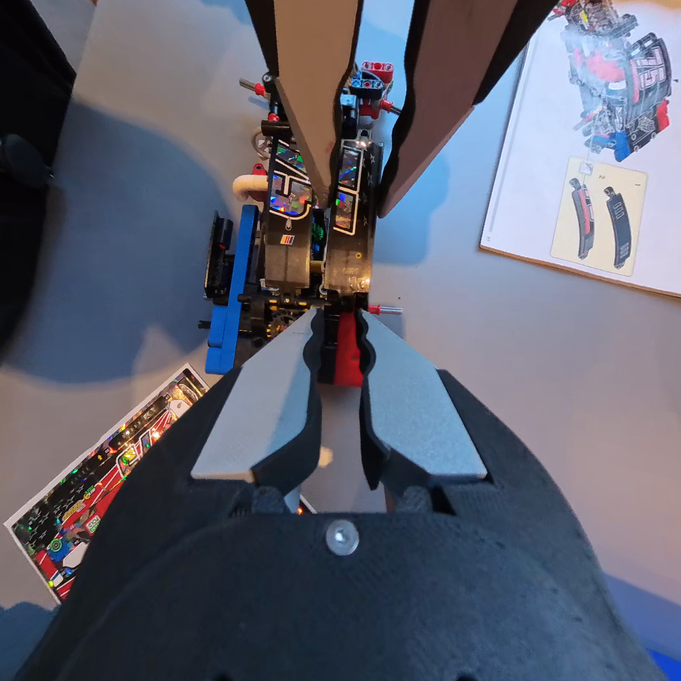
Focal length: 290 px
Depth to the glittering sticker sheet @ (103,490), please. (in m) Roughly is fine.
0.20 m
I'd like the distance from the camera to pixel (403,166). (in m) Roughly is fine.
0.12 m
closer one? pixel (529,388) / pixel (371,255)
pixel (371,255)
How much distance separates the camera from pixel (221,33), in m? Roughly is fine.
0.25 m
